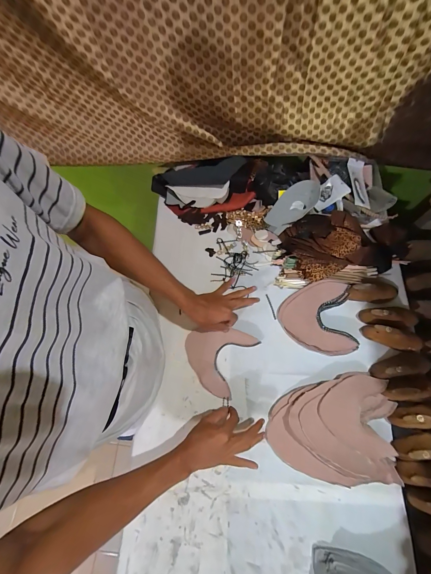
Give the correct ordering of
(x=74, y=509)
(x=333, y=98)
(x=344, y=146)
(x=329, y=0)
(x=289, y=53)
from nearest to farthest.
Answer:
(x=74, y=509) → (x=329, y=0) → (x=289, y=53) → (x=333, y=98) → (x=344, y=146)

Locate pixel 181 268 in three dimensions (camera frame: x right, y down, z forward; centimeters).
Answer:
(-9.4, -5.1, 69.5)

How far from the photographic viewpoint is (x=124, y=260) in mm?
461

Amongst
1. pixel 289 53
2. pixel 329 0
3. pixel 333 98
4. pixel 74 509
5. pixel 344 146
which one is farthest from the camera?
pixel 344 146

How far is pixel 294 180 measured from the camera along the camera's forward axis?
71.5 cm

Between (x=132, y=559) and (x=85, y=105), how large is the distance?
1.12 metres

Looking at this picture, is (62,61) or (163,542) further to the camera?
(62,61)

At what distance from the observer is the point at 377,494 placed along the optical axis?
51.1 cm

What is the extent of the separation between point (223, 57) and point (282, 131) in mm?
231

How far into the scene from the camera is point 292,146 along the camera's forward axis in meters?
0.75

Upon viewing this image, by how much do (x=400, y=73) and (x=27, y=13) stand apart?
832mm

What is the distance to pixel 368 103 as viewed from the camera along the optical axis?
0.64 m

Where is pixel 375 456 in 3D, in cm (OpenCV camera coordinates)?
(33.4, 35.4, 52.2)

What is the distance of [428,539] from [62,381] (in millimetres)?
720

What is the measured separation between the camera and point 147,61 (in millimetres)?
603

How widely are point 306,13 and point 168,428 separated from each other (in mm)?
927

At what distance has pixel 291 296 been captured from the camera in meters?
0.66

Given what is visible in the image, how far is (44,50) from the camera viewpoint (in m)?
0.61

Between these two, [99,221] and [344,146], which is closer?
[99,221]

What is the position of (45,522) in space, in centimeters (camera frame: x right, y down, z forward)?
(-22.5, 31.3, 33.1)

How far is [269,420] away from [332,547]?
24.8 centimetres

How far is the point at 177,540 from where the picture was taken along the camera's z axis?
0.50 meters
